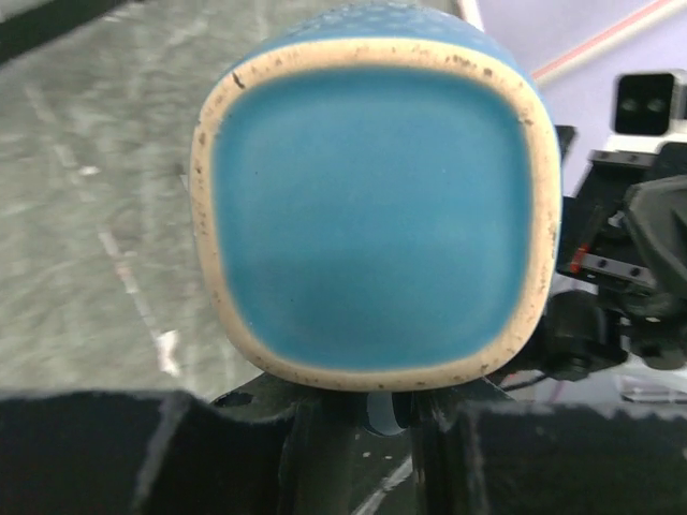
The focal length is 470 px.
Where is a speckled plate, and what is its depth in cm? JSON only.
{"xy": [374, 179], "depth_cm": 6.5}
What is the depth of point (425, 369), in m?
0.075
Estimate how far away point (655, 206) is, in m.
0.203
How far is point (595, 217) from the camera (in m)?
0.293
